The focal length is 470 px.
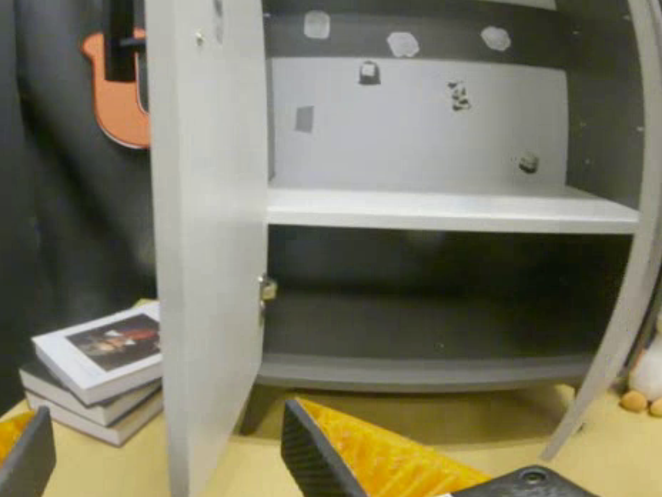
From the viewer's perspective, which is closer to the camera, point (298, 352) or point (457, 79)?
point (298, 352)

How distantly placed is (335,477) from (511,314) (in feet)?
1.83

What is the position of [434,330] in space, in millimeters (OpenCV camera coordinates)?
(136, 115, 562)

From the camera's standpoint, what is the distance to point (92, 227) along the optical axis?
96.0cm

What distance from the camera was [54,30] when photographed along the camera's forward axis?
76.5cm

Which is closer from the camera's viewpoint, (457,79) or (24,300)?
(457,79)

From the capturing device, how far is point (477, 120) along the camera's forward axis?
0.66 metres

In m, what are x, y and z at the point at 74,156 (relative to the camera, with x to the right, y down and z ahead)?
(-0.568, -0.237, 0.888)

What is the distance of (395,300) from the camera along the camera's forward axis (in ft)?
2.12

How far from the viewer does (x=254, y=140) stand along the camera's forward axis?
333 millimetres

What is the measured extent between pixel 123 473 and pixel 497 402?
495mm

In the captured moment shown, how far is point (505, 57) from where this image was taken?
62.7 cm

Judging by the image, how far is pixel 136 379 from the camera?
0.53m

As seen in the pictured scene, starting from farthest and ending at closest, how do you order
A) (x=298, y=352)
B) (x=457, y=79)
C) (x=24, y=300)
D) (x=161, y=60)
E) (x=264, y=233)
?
1. (x=24, y=300)
2. (x=457, y=79)
3. (x=298, y=352)
4. (x=264, y=233)
5. (x=161, y=60)

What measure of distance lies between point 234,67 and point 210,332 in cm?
18.2

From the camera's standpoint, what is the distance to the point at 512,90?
2.118 feet

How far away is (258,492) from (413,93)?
62.3cm

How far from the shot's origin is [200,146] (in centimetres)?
19.4

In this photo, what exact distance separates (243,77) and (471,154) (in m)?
0.49

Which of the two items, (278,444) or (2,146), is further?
(2,146)

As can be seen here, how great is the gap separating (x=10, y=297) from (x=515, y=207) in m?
0.99

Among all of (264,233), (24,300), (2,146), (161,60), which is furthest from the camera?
(24,300)

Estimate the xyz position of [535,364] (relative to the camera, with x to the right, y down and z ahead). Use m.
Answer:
(0.249, 0.150, 0.479)
